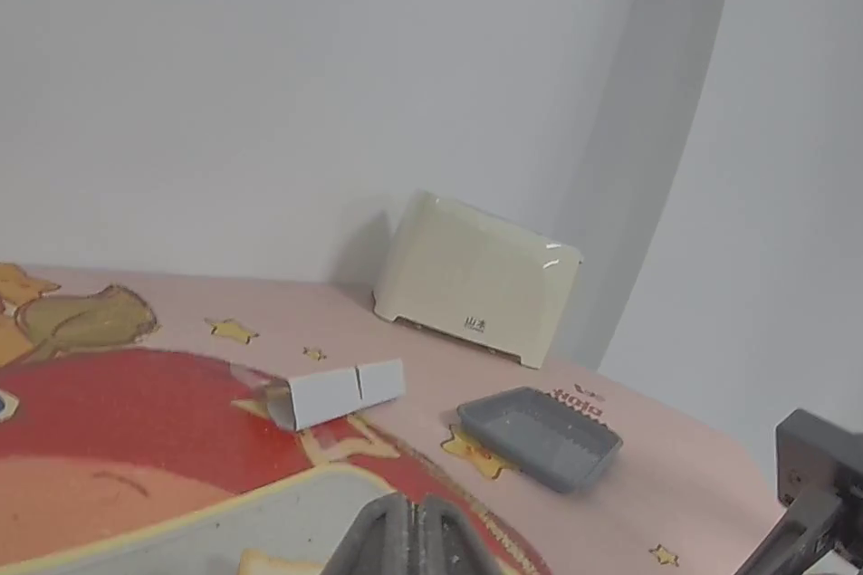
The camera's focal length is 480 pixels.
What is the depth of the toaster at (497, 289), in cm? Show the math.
Physical size ≈ 23.4 cm
Edges: (391, 248), (561, 314)
Size in the image = √((561 - 391)² + (314 - 248)²) = 182 px
Depth = focal length × physical size / size in the image = 480 × 23.4 / 182 = 61.7 cm
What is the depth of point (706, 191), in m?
1.24
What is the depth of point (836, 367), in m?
1.03
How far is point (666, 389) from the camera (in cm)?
126.3
